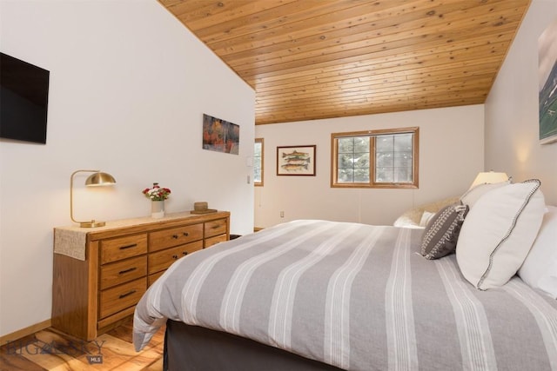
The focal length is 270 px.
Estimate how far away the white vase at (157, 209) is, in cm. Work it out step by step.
Edge pixels: (157, 200), (157, 218)
True span: about 17.3 cm
Apparent span = 218 - 200 = 18 px
Depth = focal length * true span / apparent span = 270 * 17.3 / 18 = 259.5 cm
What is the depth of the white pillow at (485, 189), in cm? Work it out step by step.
Edge pixels: (467, 206), (508, 181)
True span: about 27.9 cm
Apparent span = sqrt((508 - 467)^2 + (206 - 181)^2) = 48 px
Depth = focal length * true span / apparent span = 270 * 27.9 / 48 = 156.9 cm
